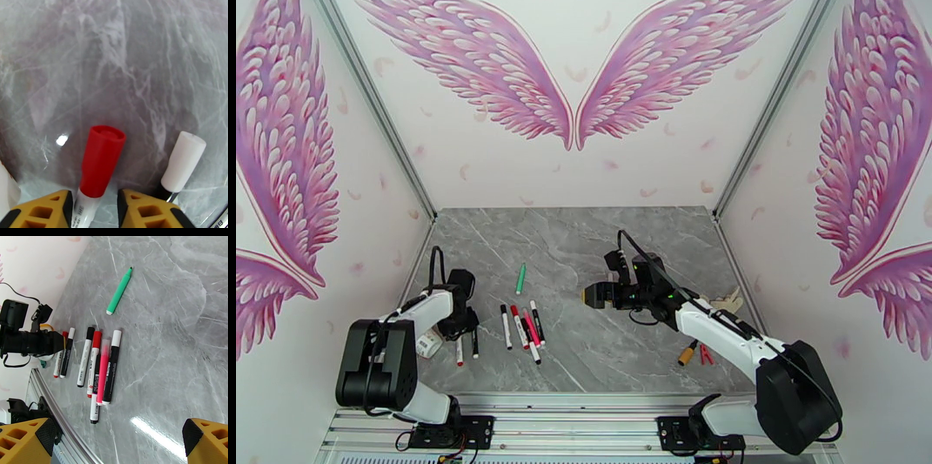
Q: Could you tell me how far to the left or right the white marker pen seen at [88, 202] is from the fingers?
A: left by 7 mm
